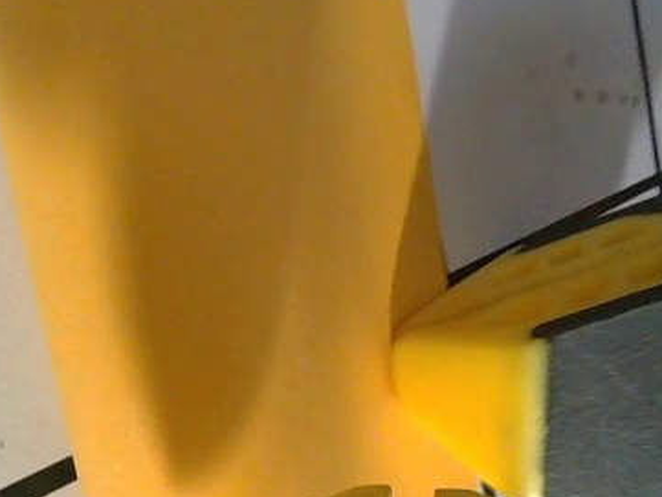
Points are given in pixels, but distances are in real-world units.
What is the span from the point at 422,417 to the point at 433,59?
0.250ft

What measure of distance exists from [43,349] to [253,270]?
37 mm

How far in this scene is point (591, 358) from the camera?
114 millimetres

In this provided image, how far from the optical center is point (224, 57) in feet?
0.417

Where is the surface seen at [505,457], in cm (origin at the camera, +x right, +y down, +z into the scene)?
(3.1, 3.7, 12.6)

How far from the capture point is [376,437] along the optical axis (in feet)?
0.488

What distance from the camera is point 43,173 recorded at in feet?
0.360

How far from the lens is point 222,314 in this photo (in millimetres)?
127

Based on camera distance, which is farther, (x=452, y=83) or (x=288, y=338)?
(x=452, y=83)

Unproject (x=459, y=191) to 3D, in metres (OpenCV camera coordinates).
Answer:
(0.029, -0.013, 0.162)

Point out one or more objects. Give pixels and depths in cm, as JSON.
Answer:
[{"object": "paper", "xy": [186, 145], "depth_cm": 12.3}]

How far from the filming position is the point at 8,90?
10.7cm

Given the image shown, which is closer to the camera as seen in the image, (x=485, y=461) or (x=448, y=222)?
(x=485, y=461)

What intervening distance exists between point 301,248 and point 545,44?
0.091m

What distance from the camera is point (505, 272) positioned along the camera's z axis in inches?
5.92

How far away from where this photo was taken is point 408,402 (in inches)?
5.81

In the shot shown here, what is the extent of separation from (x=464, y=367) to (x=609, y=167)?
9.9 centimetres

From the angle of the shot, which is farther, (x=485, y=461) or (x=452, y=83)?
(x=452, y=83)
